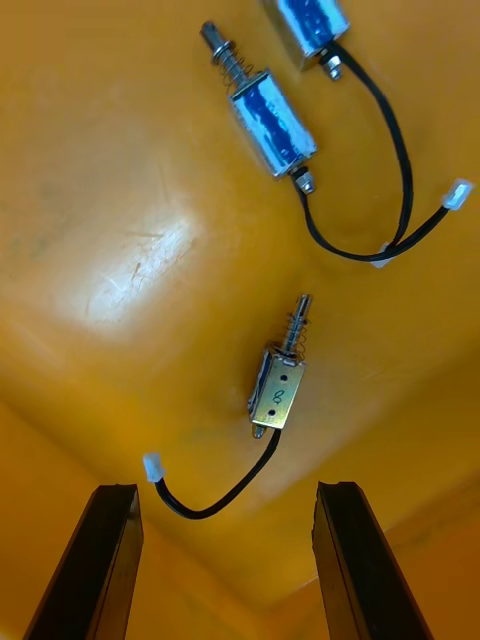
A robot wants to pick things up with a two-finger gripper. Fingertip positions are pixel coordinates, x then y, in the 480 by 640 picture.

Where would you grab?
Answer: [[236, 348], [323, 370]]

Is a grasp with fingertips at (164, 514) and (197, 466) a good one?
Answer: Yes

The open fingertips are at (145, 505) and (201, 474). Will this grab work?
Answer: Yes

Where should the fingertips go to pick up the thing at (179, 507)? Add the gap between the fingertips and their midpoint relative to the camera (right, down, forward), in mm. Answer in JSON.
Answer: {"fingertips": [[158, 510], [202, 467]], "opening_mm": 31, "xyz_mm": [-23, 80, 175]}

